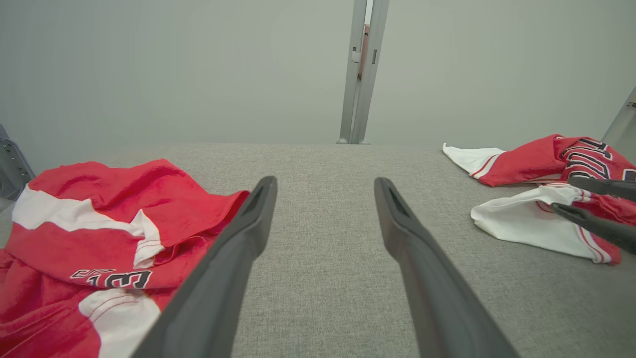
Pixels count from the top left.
<question>Is pixel (347,32) at less than 0.5 m from the camera? Return a boolean.</question>
<answer>false</answer>
<question>Say which is nearer to the lens: the jersey located at (532,158) or the shorts located at (99,213). Tell me briefly.</question>
<answer>The nearer one is the shorts.</answer>
<question>How far away does pixel (108,117) sit from the point where this was shot? Tell me briefly.</question>
<answer>I'd say 0.668 m.</answer>
